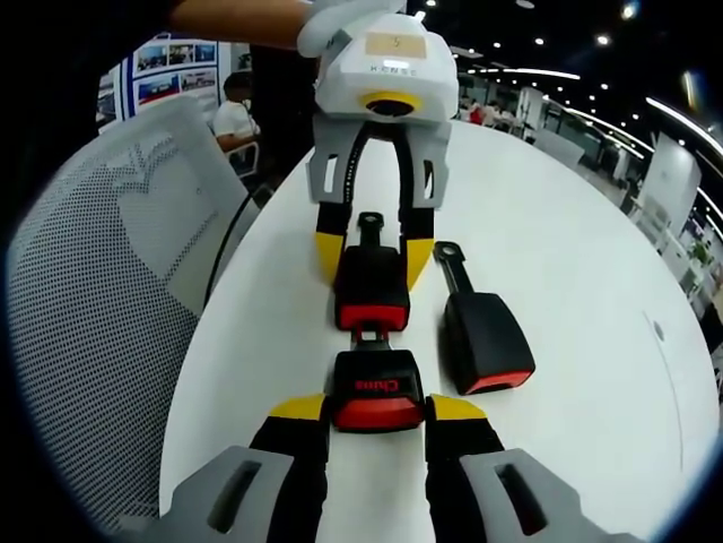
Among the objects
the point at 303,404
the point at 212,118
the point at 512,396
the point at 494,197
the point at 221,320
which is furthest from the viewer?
the point at 212,118

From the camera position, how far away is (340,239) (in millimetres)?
171

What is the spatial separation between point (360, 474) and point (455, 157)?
23.42 inches

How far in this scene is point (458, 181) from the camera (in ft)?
1.25

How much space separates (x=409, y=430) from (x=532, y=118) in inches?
206.46

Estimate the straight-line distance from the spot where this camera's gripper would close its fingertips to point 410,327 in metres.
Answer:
0.06

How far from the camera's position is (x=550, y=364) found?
0.15m

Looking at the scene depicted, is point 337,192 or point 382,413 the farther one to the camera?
point 337,192

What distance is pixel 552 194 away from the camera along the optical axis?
1.394 ft

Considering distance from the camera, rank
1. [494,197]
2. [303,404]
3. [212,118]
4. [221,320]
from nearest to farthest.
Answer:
[303,404]
[221,320]
[494,197]
[212,118]

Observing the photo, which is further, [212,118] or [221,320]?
[212,118]

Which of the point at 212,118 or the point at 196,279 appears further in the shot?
the point at 212,118

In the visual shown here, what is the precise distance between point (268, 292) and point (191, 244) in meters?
0.12

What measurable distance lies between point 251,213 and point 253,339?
0.632 ft

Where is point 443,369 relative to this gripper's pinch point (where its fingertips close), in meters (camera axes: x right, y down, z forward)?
(0.047, 0.000, 0.026)

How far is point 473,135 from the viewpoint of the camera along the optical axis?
2.600 ft

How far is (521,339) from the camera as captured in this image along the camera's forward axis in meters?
0.13

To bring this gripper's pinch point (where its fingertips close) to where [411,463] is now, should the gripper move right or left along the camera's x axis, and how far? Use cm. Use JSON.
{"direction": "right", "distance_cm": 2.0}

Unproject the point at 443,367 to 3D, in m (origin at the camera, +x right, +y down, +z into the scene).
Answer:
(0.051, 0.060, 0.153)

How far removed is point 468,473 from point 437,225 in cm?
26.1

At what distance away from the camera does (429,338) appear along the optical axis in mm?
168

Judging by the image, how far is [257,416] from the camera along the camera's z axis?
0.12m

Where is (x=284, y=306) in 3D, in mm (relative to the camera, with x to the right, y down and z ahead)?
(-68, 21, 184)

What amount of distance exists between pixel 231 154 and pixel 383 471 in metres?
2.19

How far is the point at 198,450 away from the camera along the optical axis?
0.313 feet

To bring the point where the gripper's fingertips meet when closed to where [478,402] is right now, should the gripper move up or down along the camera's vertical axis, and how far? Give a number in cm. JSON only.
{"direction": "down", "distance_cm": 2.0}

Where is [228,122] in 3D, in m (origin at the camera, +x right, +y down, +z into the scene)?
(-1.193, -1.331, 1.451)
